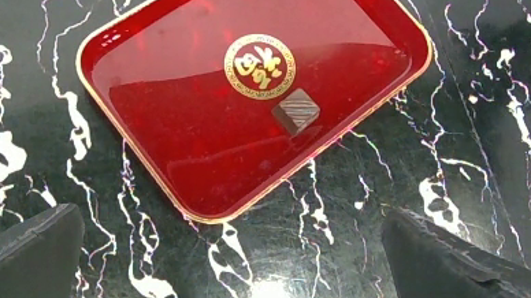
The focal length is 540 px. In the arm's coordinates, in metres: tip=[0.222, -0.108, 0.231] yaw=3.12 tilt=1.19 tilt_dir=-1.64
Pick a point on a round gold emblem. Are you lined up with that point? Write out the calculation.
Round gold emblem: at (257, 63)
Where the gripper would land if lowered straight down: (195, 286)
Gap right in the image ≈ 0.041 m
Gap up in the image ≈ 0.169 m
Image right, in the arm's axes = (cos(yaw), sin(yaw)) = (cos(3.12), sin(3.12)) = (-1.000, 0.022)
Image up, in the arm's axes = (-sin(yaw), cos(yaw)) = (-0.022, -1.000)
Move = gap right × image right + gap up × image up = 0.041 × (-1.000, 0.022) + 0.169 × (-0.022, -1.000) = (-0.045, -0.168) m
Target = tip + move = (0.222, -0.108) + (-0.045, -0.168) = (0.177, -0.276) m
Length of the move = √((-0.045)² + (-0.168)²) = 0.174 m
Lined up (within 0.02 m)? 0.174 ≥ 0.02, so no
